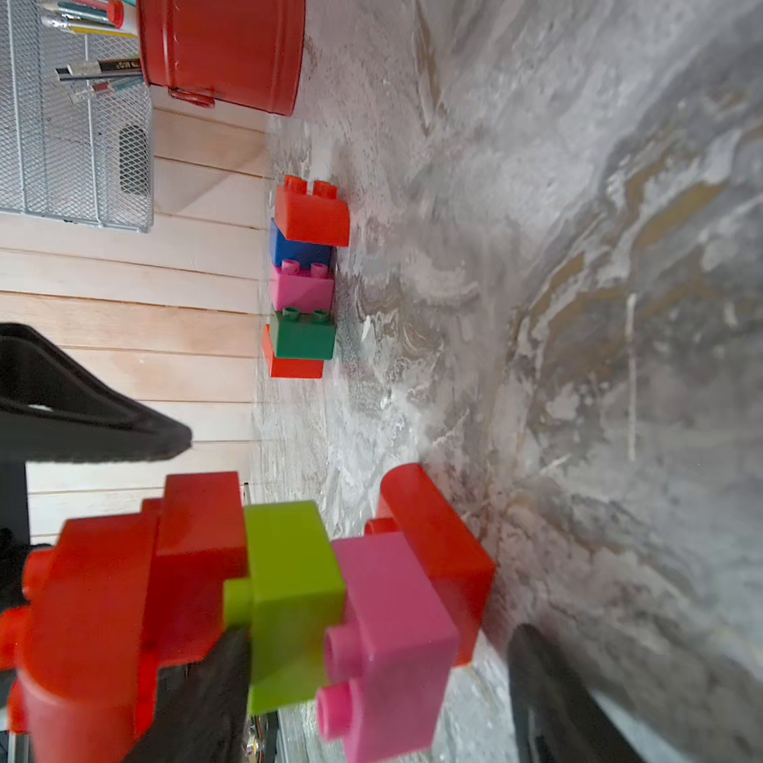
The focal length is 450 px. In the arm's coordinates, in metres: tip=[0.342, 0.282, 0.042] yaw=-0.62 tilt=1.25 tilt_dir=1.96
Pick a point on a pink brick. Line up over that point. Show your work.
Pink brick: pixel (391, 640)
Going straight down, the gripper lands at: (387, 653)
Offset right in the image ≈ 0.009 m
Offset up in the image ≈ 0.006 m
Image right, in the arm's axes = (cos(yaw), sin(yaw)) = (cos(-0.62), sin(-0.62)) = (0.814, -0.581)
Image up, in the arm's axes = (-sin(yaw), cos(yaw)) = (0.581, 0.814)
Move = offset right × image right + offset up × image up = 0.009 × (0.814, -0.581) + 0.006 × (0.581, 0.814) = (0.011, 0.000) m
New position = tip + move = (0.342, 0.282) + (0.011, 0.000) = (0.353, 0.282) m
Length of the move = √(0.011² + 0.000²) = 0.011 m
Lined up before the move (within 0.02 m)? 0.011 < 0.02, so yes
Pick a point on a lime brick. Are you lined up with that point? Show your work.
Lime brick: pixel (295, 592)
Going straight down, the gripper lands at: (387, 653)
Offset right in the image ≈ -0.002 m
Offset up in the image ≈ 0.013 m
Image right, in the arm's axes = (cos(yaw), sin(yaw)) = (cos(-0.62), sin(-0.62)) = (0.814, -0.581)
Image up, in the arm's axes = (-sin(yaw), cos(yaw)) = (0.581, 0.814)
Move = offset right × image right + offset up × image up = -0.002 × (0.814, -0.581) + 0.013 × (0.581, 0.814) = (0.006, 0.012) m
New position = tip + move = (0.342, 0.282) + (0.006, 0.012) = (0.348, 0.294) m
Length of the move = √(0.006² + 0.012²) = 0.013 m
Lined up (within 0.02 m)? 0.013 < 0.02, so yes
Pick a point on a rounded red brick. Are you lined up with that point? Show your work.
Rounded red brick: pixel (80, 627)
Going straight down, the gripper lands at: (387, 653)
Offset right in the image ≈ -0.009 m
Offset up in the image ≈ 0.009 m
Image right, in the arm's axes = (cos(yaw), sin(yaw)) = (cos(-0.62), sin(-0.62)) = (0.814, -0.581)
Image up, in the arm's axes = (-sin(yaw), cos(yaw)) = (0.581, 0.814)
Move = offset right × image right + offset up × image up = -0.009 × (0.814, -0.581) + 0.009 × (0.581, 0.814) = (-0.002, 0.013) m
New position = tip + move = (0.342, 0.282) + (-0.002, 0.013) = (0.340, 0.295) m
Length of the move = √((-0.002)² + 0.013²) = 0.013 m
Lined up (within 0.02 m)? 0.013 < 0.02, so yes
